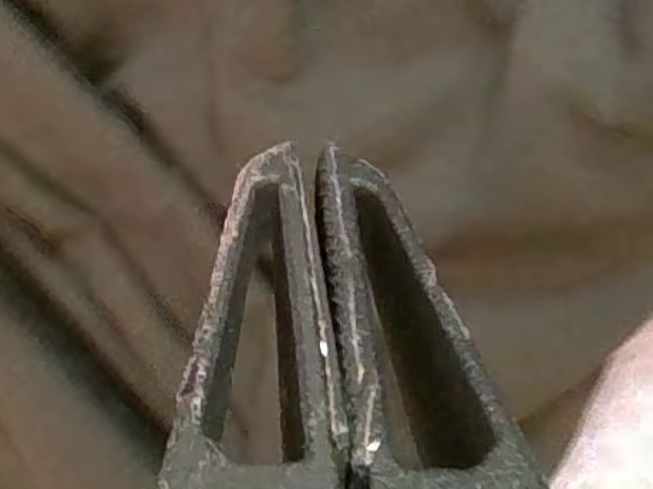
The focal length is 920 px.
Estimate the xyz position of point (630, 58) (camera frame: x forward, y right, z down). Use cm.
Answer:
(15.1, 4.9, -3.0)

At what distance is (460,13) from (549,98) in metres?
0.026

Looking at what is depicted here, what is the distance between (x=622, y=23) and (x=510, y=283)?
1.97 inches

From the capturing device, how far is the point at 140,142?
189 mm

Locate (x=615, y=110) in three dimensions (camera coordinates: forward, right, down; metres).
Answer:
(0.150, 0.046, -0.022)

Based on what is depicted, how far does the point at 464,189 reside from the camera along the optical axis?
0.164 meters

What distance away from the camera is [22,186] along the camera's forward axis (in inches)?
7.94

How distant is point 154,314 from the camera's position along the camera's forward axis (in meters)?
0.199

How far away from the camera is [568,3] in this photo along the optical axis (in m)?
0.154

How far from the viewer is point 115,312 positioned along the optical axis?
0.661 feet

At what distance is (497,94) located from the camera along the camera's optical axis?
0.162 m

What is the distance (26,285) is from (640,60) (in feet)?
0.462

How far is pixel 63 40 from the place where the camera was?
0.630ft

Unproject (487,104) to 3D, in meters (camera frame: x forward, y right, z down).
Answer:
(0.164, 0.028, -0.025)

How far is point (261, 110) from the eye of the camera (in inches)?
6.91
